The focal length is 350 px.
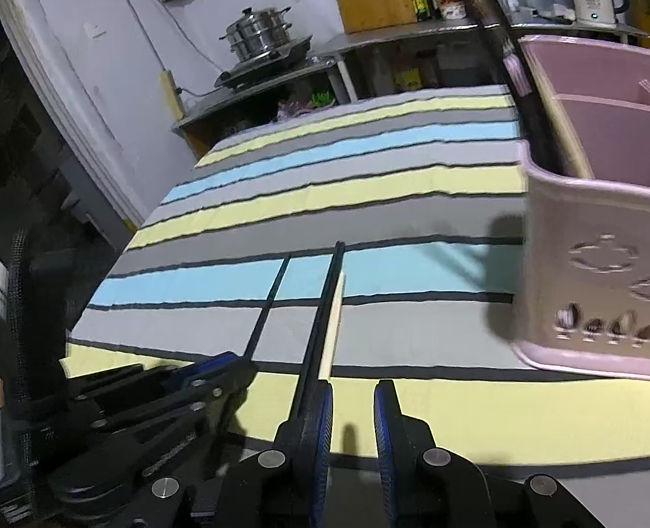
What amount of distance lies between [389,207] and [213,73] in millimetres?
1616

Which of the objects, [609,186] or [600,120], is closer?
[609,186]

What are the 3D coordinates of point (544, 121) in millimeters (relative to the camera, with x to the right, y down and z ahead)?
(79, -56, 102)

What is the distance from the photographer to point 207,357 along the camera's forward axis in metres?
0.244

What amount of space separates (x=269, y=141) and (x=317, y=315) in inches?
15.12

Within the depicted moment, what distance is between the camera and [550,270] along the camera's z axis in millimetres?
112

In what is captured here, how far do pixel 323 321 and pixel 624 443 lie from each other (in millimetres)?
193

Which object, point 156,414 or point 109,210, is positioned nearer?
point 156,414

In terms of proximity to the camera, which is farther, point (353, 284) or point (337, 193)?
point (337, 193)

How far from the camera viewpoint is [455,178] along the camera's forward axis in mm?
293

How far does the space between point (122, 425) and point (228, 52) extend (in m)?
1.735

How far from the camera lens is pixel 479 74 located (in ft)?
3.854

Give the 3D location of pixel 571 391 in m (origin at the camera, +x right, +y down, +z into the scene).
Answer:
(0.121, 0.059, 0.131)

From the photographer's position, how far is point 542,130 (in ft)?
0.338

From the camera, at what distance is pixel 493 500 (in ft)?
0.191

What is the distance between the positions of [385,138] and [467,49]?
3.703ft

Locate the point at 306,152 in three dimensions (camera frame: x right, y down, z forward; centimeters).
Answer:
(-2.5, -14.6, 44.0)

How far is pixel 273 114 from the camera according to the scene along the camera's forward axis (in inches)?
52.06

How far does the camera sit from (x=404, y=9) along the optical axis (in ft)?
3.627

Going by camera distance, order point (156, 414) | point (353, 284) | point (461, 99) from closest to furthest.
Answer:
point (156, 414) < point (353, 284) < point (461, 99)

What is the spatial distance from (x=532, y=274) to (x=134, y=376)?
0.212m

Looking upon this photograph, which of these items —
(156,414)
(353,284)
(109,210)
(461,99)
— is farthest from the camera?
(109,210)

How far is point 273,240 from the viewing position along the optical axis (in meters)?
0.321
